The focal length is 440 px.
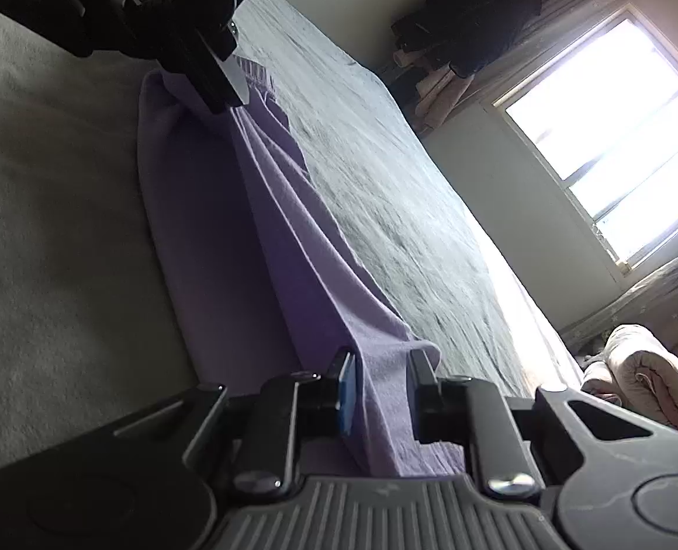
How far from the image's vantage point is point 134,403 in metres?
0.109

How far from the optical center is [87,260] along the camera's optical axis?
0.124 m

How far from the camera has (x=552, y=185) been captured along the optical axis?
2357 mm

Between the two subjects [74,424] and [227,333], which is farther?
[227,333]

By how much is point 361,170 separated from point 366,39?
224.5 cm

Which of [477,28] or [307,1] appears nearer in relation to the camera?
[307,1]

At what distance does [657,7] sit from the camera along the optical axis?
1922 mm

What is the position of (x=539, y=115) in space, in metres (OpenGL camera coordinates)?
(1.296, 1.038, -2.485)

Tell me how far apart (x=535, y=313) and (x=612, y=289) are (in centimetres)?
139.6

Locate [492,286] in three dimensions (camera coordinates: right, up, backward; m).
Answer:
(0.302, -0.025, -0.824)

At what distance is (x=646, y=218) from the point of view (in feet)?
7.325

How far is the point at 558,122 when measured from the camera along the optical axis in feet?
7.990

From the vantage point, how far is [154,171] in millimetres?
174

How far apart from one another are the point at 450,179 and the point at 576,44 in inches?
51.16

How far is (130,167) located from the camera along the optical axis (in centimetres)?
17.0

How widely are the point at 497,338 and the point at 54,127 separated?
554mm

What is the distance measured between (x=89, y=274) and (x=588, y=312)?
265.8cm

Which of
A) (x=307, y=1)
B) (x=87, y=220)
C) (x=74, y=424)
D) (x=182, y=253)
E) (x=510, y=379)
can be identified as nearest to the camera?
(x=74, y=424)

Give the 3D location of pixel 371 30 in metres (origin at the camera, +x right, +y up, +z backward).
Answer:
(0.167, 1.463, -2.313)

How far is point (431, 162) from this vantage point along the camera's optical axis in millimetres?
1537

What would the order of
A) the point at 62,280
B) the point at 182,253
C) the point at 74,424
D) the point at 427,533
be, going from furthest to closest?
the point at 182,253 → the point at 62,280 → the point at 74,424 → the point at 427,533

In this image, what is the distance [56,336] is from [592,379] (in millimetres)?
1196

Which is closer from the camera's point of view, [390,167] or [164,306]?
[164,306]
